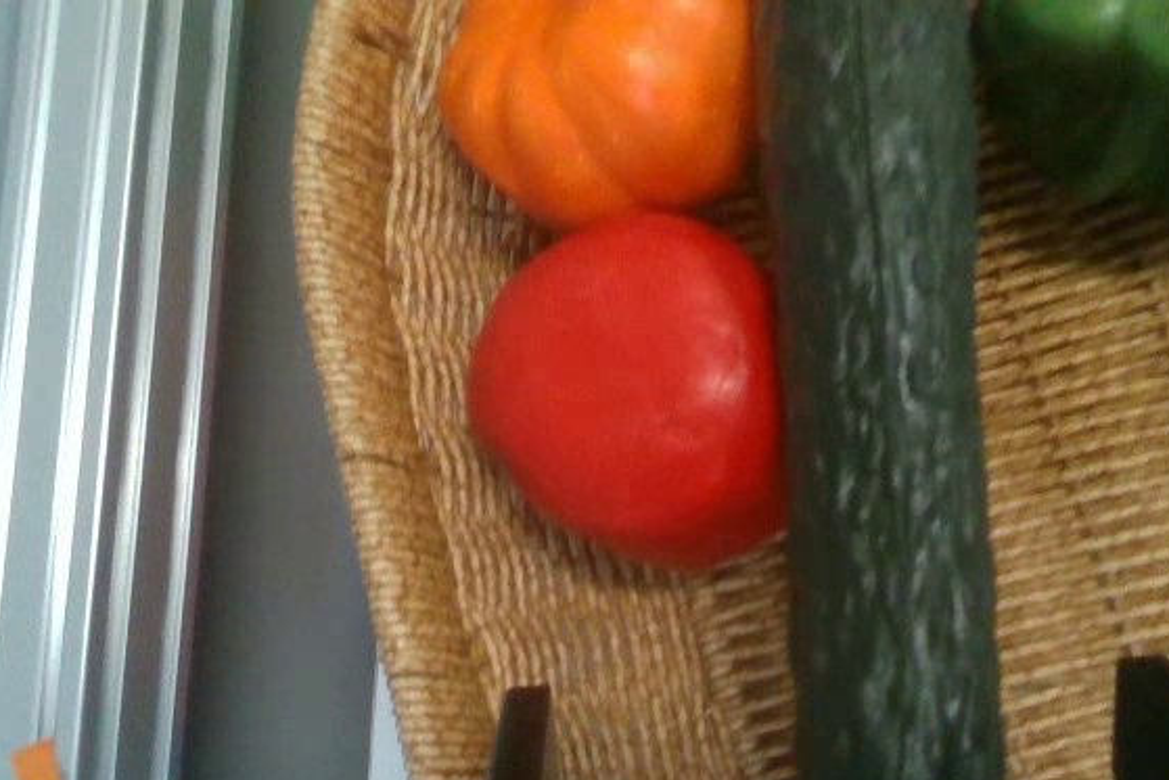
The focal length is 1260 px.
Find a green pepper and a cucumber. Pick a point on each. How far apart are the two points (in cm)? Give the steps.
Green pepper: at (1140, 84), depth ≈ 23.3 cm
Cucumber: at (889, 482), depth ≈ 21.0 cm
Offset across the image ≈ 8.9 cm
Depth offset = 23.3 - 21.0 = 2.3 cm
Distance = √(offset across the image² + depth offset²) = √(8.9² + 2.3²) = 9.2 cm
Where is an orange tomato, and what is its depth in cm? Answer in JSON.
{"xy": [597, 93], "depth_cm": 24.9}
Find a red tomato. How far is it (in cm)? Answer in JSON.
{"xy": [630, 387], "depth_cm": 23.9}
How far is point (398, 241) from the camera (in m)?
0.280
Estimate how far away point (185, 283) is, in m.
0.490
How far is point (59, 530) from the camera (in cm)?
45.7
